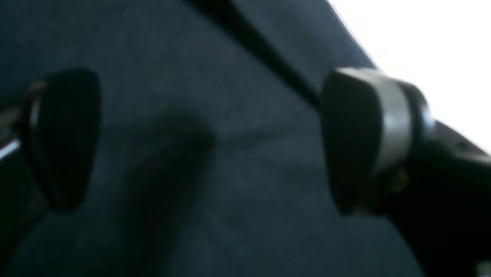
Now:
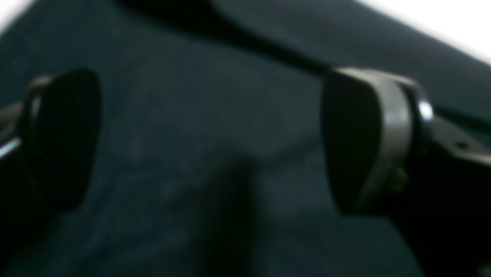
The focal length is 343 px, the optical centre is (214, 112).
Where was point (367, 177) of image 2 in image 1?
on the gripper
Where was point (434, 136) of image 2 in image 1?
on the gripper
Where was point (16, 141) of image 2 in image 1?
on the gripper
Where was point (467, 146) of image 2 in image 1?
on the gripper
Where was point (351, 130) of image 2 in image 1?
on the gripper
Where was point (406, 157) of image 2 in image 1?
on the gripper
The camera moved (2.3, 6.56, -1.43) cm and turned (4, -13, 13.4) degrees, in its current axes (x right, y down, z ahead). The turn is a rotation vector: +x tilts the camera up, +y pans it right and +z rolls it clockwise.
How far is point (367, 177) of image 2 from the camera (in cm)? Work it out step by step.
In image 1: it moves with the camera, so can't triangulate
Estimated depth ≈ 7.4 cm
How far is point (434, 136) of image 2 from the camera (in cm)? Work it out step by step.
In image 1: it moves with the camera, so can't triangulate
Estimated depth ≈ 7.0 cm
